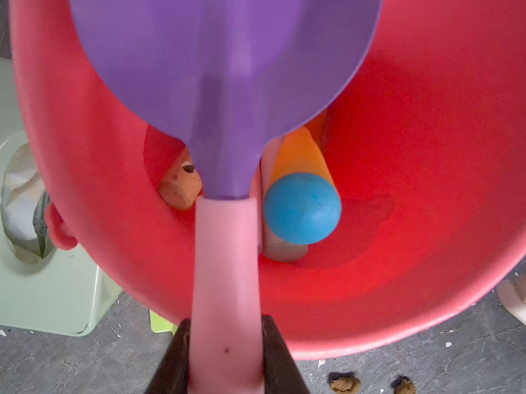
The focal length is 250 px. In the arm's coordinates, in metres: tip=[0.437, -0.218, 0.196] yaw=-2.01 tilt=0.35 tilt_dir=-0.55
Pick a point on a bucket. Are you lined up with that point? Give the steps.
Bucket: pixel (453, 150)
Spot straight below the gripper: (226, 334)
Error right in the image: about 0.119 m
Error up in the image: about 0.067 m
Image right, in the arm's axes = (cos(yaw), sin(yaw)) = (cos(-2.01), sin(-2.01)) = (-0.425, -0.905)
Image up, in the arm's axes = (-sin(yaw), cos(yaw)) = (0.905, -0.425)
Move = error right * image right + error up * image up = 0.119 * (-0.425, -0.905) + 0.067 * (0.905, -0.425) = (0.010, -0.136) m
Goal = tip + move = (0.437, -0.218) + (0.010, -0.136) = (0.447, -0.354) m
Distance to move = sqrt(0.010^2 + (-0.136)^2) = 0.136 m
Lined up (within 0.02 m)? 0.136 >= 0.02, so no
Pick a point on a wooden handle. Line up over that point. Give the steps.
Wooden handle: pixel (181, 184)
Spot straight below the gripper: (226, 334)
Error right in the image: about -0.023 m
Error up in the image: about 0.051 m
Image right, in the arm's axes = (cos(yaw), sin(yaw)) = (cos(-2.01), sin(-2.01)) = (-0.425, -0.905)
Image up, in the arm's axes = (-sin(yaw), cos(yaw)) = (0.905, -0.425)
Move = error right * image right + error up * image up = -0.023 * (-0.425, -0.905) + 0.051 * (0.905, -0.425) = (0.056, -0.001) m
Goal = tip + move = (0.437, -0.218) + (0.056, -0.001) = (0.493, -0.219) m
Distance to move = sqrt(0.056^2 + (-0.001)^2) = 0.056 m
Lined up already (within 0.02 m)? 0.056 >= 0.02, so no
